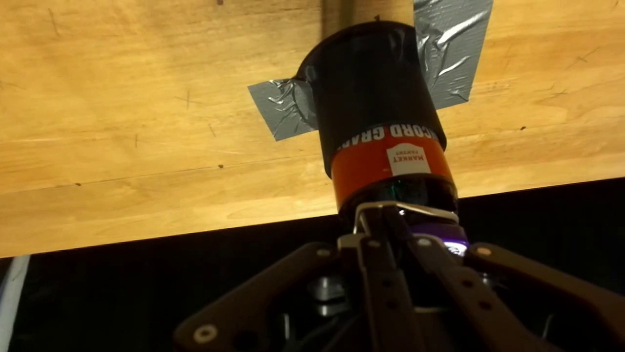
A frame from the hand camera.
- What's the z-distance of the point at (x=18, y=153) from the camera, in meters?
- ~0.286 metres
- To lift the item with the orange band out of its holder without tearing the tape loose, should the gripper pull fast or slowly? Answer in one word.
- Slowly
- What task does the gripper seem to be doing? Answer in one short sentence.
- It seems to be putting a can or bottle into a black holder or taking it out.
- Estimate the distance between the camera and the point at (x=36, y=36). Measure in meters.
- ~0.200 metres
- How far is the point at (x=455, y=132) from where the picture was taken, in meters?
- ~0.343 metres
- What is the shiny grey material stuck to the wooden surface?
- Duct tape
